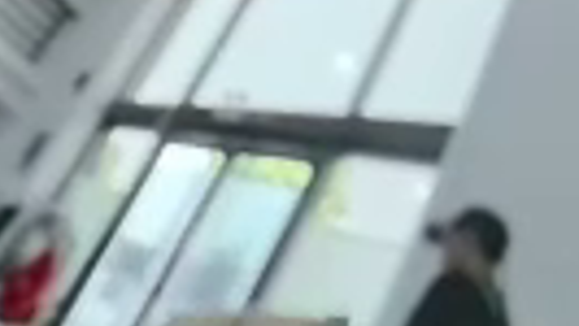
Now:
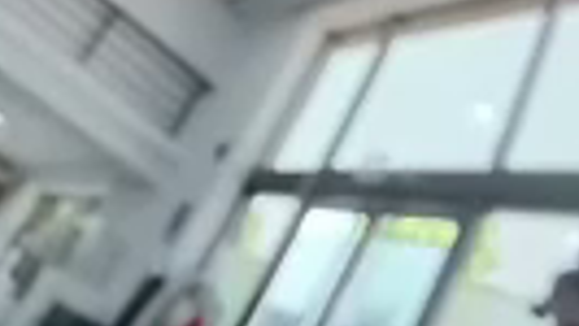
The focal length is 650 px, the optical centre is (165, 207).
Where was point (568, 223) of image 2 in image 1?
[417, 173]
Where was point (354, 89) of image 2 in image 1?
[219, 27]
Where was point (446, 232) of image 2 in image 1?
[300, 174]
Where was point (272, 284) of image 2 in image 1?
[126, 218]
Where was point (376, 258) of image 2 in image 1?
[231, 196]
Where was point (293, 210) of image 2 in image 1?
[151, 145]
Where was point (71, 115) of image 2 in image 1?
out of view
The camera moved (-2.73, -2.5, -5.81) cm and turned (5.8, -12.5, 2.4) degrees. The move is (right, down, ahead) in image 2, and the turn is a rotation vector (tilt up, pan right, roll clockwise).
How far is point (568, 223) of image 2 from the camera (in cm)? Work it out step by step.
In image 1: (417, 173)
Lens distortion: too large to triangulate
Depth ≈ 325.3 cm
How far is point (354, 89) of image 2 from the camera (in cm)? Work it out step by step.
In image 1: (219, 27)
Lens distortion: small
Corrected for the turn = (219, 27) rotated by (-5.8, 12.5, -2.4) degrees = (357, 85)
Shift in y = 85 − 89 = -4 px, too small to triangulate
Depth ≈ 542.1 cm
